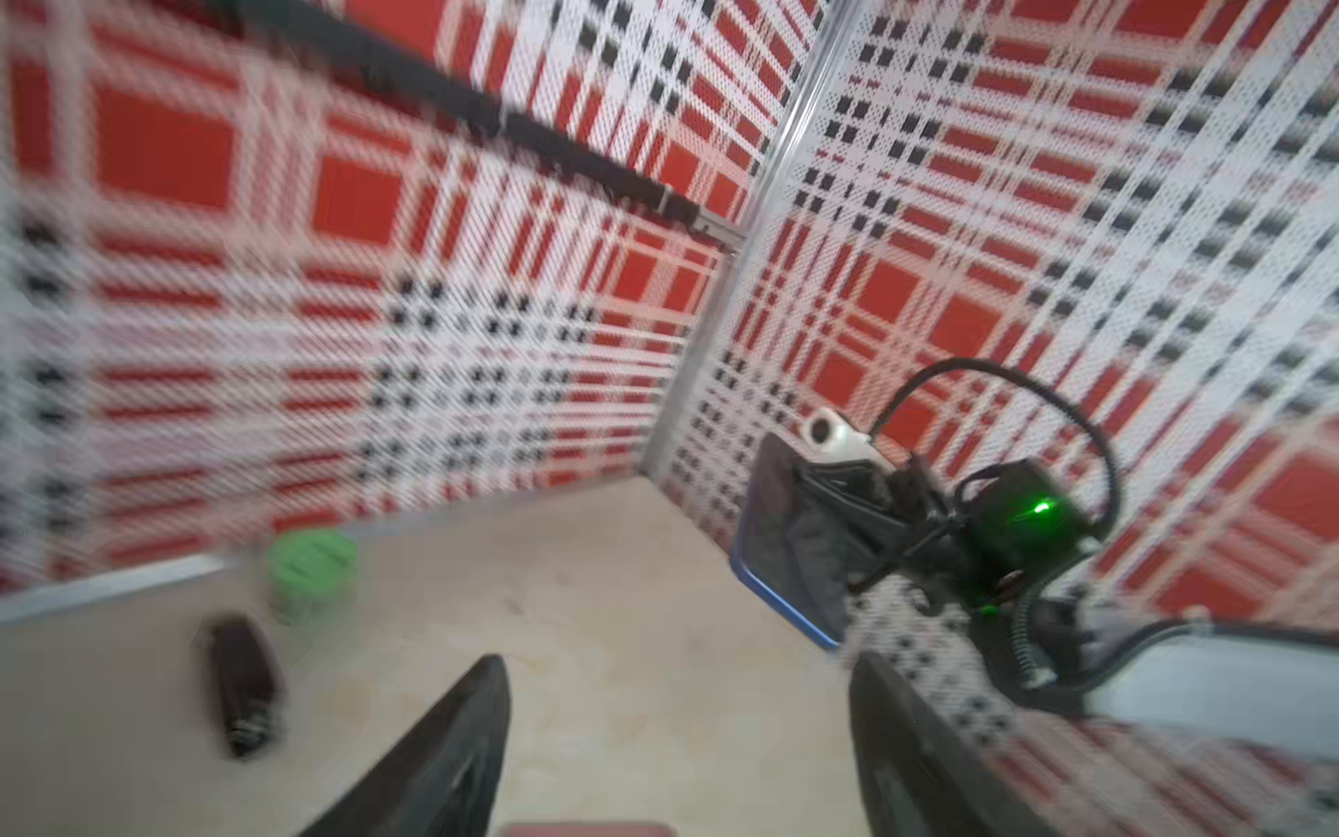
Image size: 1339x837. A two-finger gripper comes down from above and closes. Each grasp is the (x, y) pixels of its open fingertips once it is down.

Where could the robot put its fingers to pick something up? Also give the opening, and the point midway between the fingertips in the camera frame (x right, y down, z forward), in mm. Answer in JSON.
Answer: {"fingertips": [[187, 700], [280, 663]], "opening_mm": 52, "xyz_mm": [-339, 190, 359]}

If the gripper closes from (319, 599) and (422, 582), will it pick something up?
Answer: No

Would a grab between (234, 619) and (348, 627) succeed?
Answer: No

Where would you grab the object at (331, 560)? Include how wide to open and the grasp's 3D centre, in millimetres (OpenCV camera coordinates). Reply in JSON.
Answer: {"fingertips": [[246, 582], [363, 580]], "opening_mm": 87, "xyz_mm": [-350, 147, 441]}

